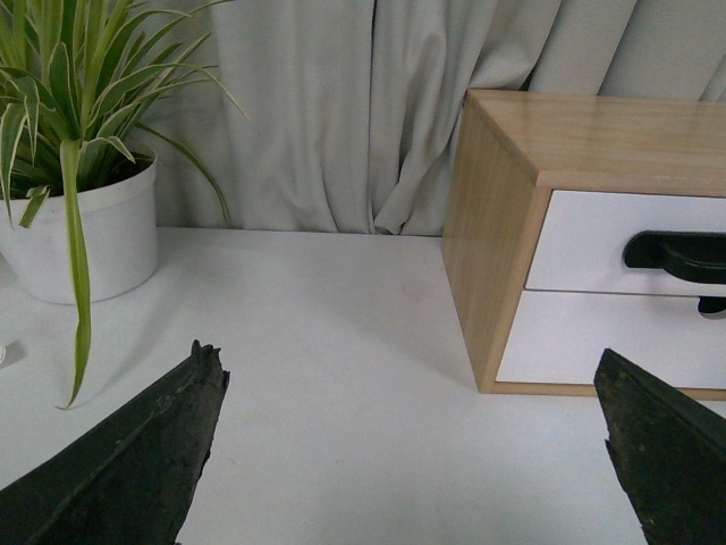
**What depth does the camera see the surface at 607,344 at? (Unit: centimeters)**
Around 38.8 cm.

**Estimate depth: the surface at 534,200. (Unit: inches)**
It's about 12.5 in away.

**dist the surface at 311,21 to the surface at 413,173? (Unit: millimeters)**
214 mm

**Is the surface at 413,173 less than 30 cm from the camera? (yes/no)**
no

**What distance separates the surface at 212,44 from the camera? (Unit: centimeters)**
I'd say 51.7 cm.

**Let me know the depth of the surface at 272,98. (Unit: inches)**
22.0 in.

